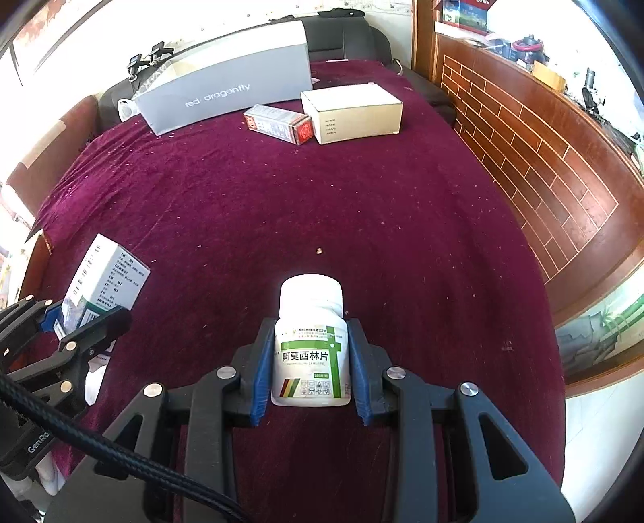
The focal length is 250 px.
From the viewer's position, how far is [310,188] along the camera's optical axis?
8.52 inches

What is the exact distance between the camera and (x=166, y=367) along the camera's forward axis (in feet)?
0.476

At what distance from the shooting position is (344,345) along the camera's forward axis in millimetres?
96

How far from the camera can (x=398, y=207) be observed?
0.193 metres

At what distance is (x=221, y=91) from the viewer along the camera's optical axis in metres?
0.289

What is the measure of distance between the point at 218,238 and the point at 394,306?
148 mm

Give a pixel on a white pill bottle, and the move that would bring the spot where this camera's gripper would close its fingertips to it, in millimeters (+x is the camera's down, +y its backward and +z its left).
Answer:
[310, 342], offset (-7, 37, 1)

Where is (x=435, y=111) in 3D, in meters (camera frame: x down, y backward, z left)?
(-0.223, -0.278, -0.185)

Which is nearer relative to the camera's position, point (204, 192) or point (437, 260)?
point (437, 260)

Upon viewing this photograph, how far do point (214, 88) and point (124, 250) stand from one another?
0.302m

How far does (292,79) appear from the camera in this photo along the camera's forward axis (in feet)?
0.940

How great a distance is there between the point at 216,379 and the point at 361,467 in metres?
0.102

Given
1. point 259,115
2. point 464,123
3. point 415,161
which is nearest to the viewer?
point 415,161

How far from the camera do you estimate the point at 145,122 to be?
0.407 metres

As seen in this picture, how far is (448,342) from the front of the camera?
0.133 meters

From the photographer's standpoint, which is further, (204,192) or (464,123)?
(464,123)

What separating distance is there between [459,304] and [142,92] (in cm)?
52.8

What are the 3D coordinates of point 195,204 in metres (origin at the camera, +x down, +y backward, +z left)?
(-0.060, -0.227, 0.114)
